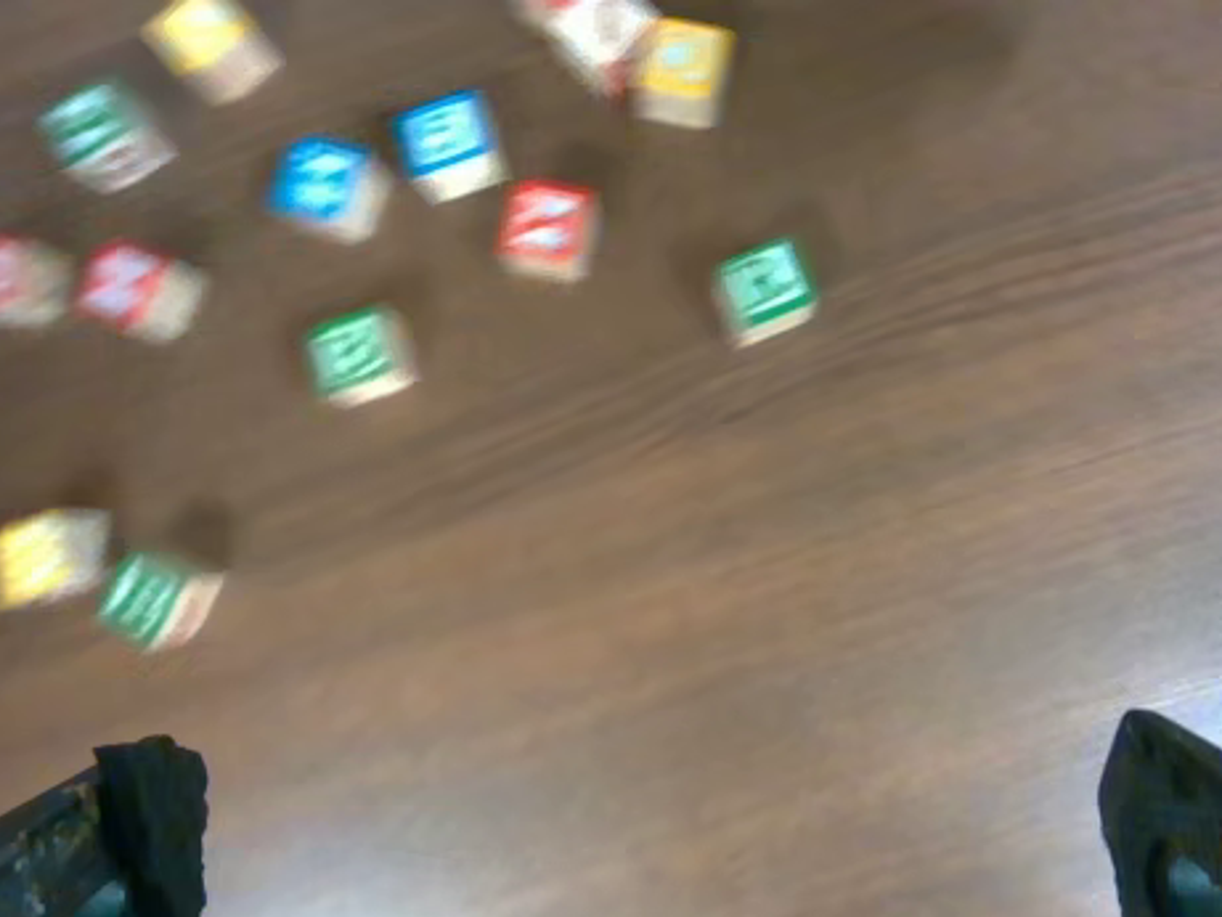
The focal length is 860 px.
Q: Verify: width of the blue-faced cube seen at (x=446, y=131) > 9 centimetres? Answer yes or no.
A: No.
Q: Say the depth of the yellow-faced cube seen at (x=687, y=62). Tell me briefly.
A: Approximately 35.5 centimetres.
